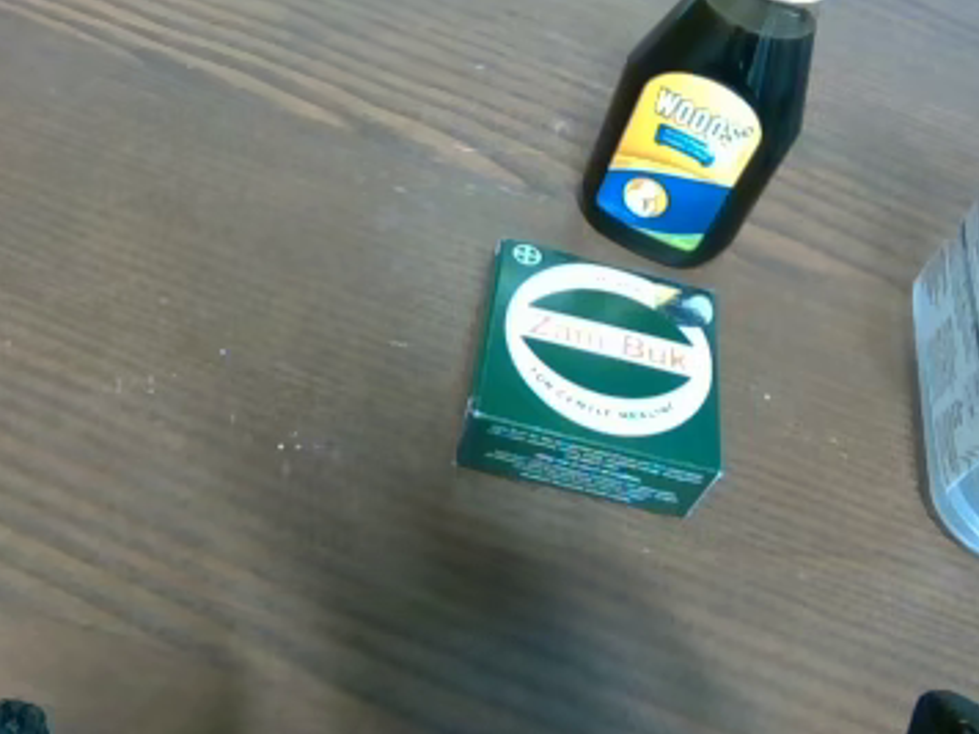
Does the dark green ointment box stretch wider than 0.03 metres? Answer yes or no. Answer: Yes
